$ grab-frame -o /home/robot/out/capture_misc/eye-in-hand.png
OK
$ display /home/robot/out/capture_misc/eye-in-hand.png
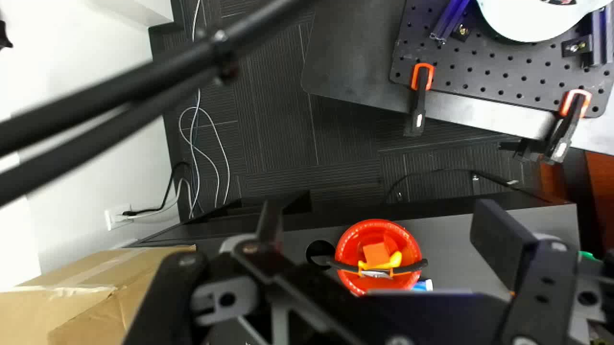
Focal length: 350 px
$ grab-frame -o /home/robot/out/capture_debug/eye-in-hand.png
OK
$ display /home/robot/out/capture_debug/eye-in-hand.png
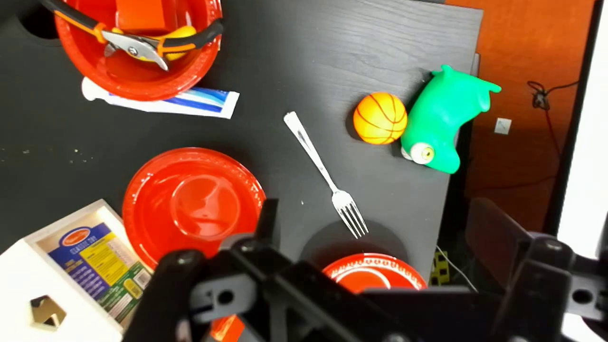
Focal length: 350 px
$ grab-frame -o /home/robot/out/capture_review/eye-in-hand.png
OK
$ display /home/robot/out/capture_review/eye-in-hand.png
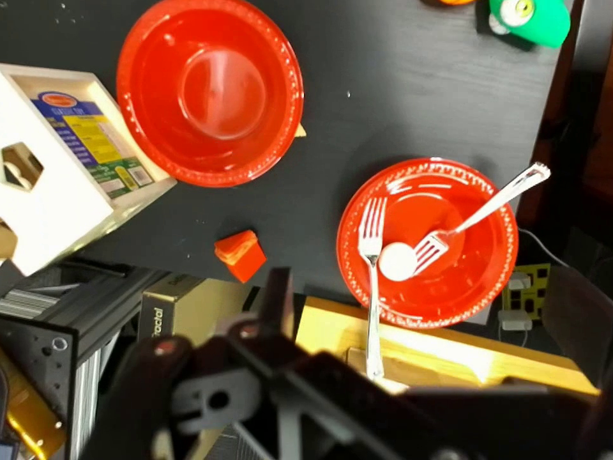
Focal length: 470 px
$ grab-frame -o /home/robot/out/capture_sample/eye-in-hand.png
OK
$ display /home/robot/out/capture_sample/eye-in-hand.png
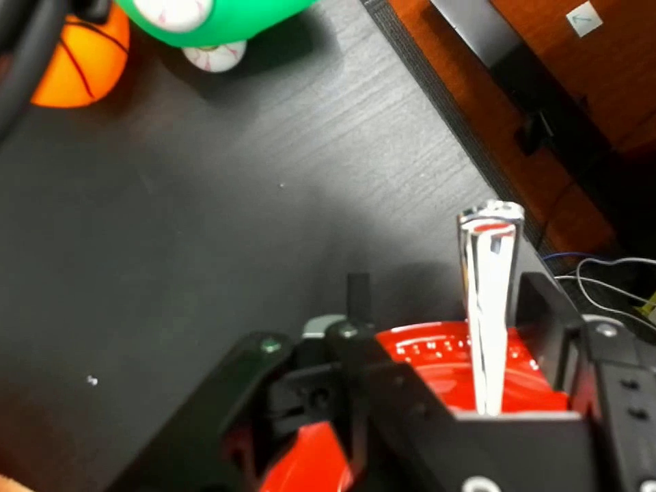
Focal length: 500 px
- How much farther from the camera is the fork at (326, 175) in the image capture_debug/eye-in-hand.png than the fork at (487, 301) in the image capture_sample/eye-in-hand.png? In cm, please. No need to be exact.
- 34 centimetres.
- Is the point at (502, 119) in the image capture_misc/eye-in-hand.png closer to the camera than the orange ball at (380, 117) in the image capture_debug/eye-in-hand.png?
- No.
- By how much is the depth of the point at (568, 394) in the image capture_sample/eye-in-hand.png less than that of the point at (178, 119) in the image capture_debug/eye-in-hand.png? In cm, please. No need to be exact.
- 32 centimetres.
